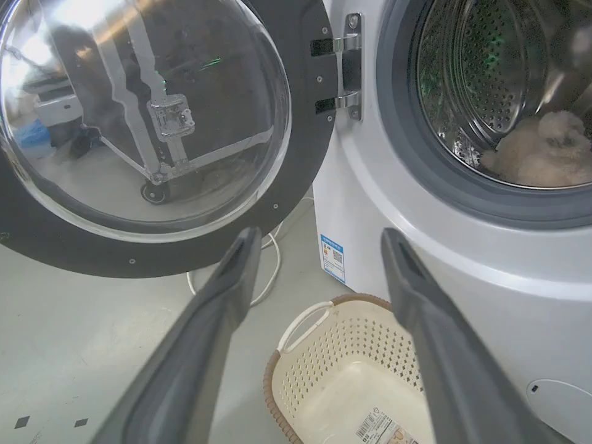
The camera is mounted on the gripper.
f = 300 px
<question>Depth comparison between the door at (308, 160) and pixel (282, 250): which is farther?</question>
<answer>That's pixel (282, 250).</answer>
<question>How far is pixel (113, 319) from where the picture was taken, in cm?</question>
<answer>It's about 73.8 cm away.</answer>
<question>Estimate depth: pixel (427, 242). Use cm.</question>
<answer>It's 44.9 cm away.</answer>
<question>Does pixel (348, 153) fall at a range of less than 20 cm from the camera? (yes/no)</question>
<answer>No</answer>
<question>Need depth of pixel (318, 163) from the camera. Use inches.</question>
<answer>18.2 in or so.</answer>
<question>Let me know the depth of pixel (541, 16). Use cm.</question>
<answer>About 49.7 cm.</answer>
